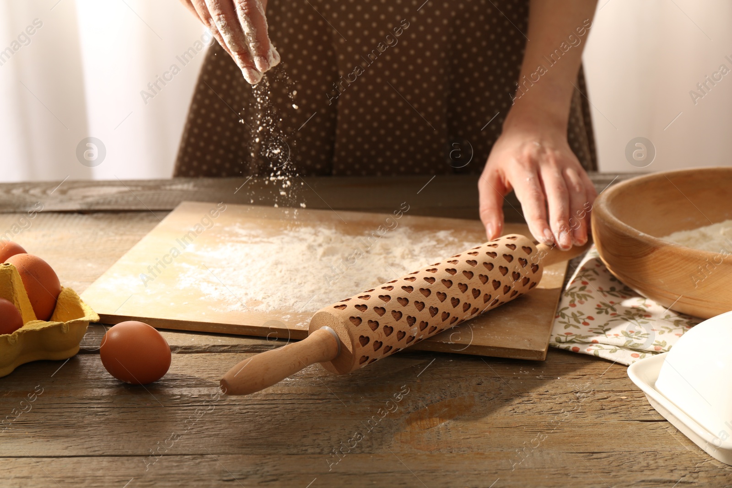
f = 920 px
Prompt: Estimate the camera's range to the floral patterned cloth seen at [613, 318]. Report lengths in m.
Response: 0.800 m.

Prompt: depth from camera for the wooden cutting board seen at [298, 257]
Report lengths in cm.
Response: 93.5 cm.

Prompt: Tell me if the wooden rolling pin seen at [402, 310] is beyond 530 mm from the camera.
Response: Yes.

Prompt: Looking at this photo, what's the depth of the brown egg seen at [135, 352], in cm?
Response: 70.1 cm.

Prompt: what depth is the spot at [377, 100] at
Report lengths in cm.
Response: 117.3 cm.

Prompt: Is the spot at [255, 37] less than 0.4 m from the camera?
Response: No.

